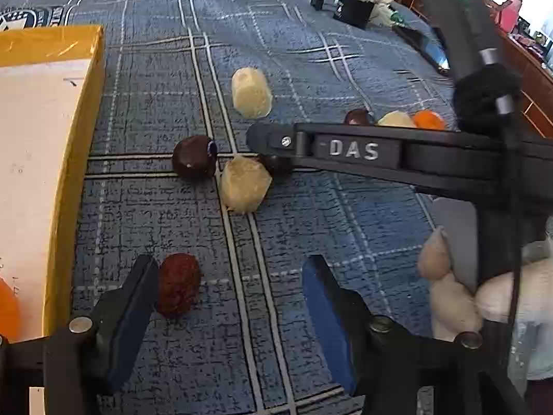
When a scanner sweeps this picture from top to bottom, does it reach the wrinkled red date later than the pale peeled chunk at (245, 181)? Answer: Yes
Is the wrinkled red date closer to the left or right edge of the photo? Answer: Left
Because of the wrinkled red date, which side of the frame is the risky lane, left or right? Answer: Left
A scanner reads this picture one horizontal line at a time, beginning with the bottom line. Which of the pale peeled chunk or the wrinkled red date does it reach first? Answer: The wrinkled red date
